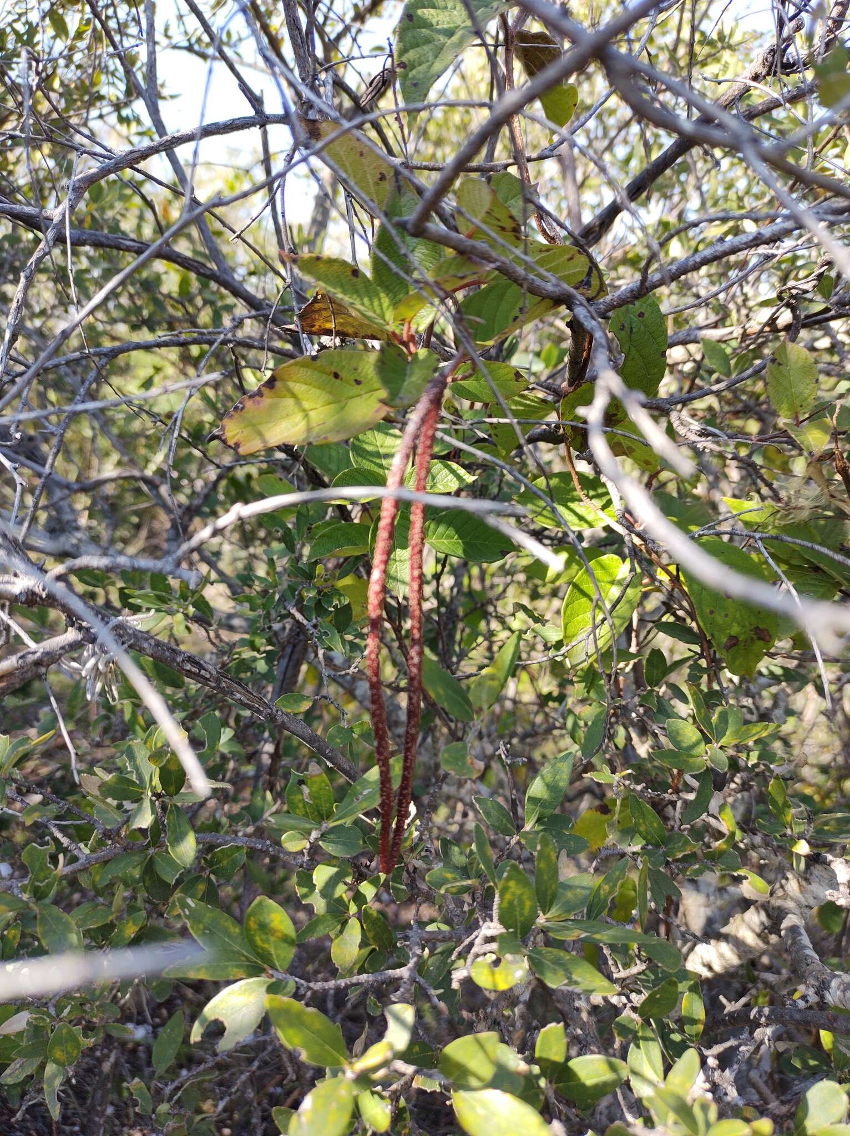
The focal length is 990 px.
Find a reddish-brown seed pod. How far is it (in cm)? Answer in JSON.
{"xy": [380, 592], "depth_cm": 43.5}
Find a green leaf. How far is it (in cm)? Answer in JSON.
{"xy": [308, 402], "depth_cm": 50.3}
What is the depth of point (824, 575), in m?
0.670
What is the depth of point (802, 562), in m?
0.674
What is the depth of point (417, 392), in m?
0.465
